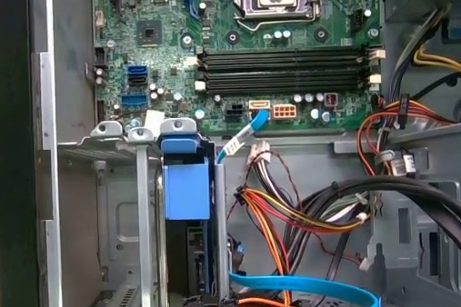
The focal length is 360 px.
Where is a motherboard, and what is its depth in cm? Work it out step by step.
Pixel: (212, 40)
Edges: (95, 46), (380, 46)
Size in pixels = 380 - 95 = 285 px
Actual size: about 24.2 cm
Distance from the camera = focal length * actual size / size in pixels = 360 * 24.2 / 285 = 30.6 cm
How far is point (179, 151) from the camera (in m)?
0.168
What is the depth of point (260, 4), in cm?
30.5
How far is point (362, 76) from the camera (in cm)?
29.8
